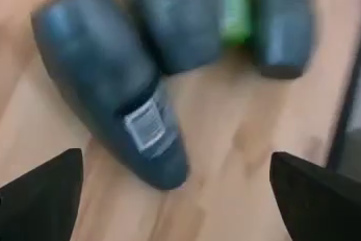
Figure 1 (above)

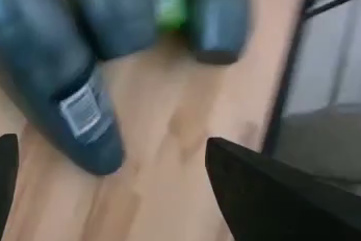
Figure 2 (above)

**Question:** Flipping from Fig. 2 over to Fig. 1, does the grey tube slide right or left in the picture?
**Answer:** right

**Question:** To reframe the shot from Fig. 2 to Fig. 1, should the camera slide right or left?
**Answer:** left

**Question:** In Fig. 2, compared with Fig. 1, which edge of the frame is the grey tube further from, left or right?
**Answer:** right

